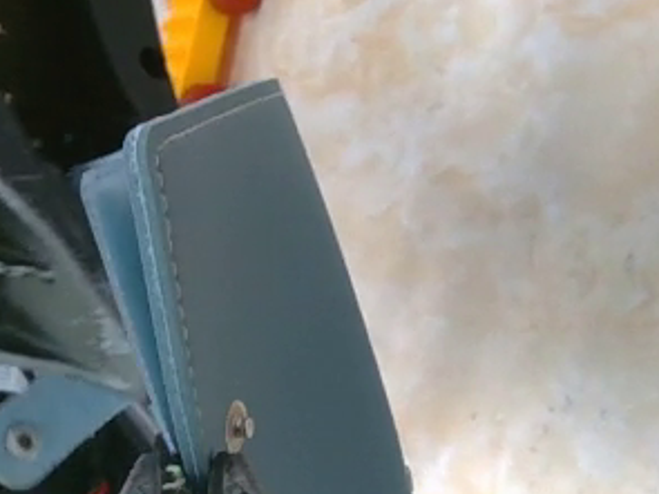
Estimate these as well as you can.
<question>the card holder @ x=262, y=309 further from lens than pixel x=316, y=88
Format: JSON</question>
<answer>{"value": false}</answer>
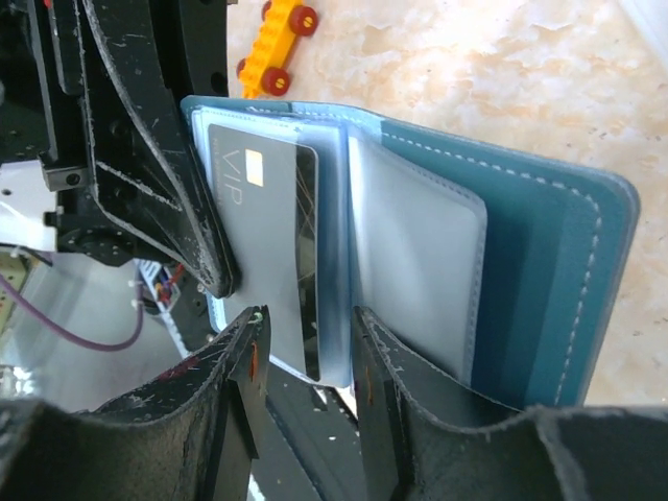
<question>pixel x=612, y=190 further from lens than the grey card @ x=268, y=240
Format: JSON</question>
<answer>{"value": false}</answer>
